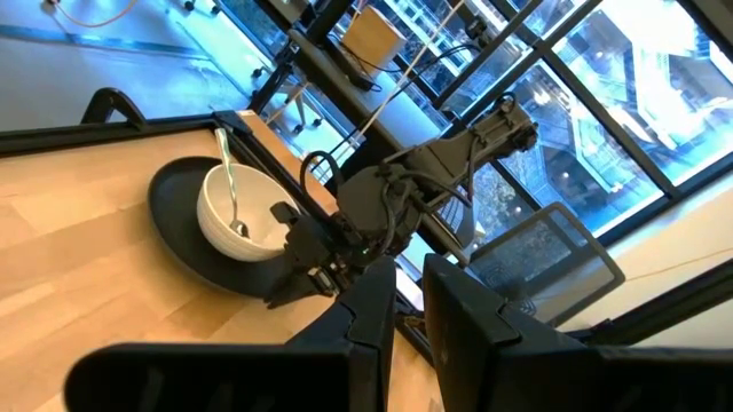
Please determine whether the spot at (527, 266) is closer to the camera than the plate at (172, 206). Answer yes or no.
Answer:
No.
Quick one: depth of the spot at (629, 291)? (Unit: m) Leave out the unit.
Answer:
2.617
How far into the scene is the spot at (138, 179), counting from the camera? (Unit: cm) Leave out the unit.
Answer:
49.7
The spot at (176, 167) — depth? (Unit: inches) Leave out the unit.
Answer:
20.8
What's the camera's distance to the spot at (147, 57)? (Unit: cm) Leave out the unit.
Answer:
223.9
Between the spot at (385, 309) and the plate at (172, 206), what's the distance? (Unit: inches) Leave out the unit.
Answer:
19.7
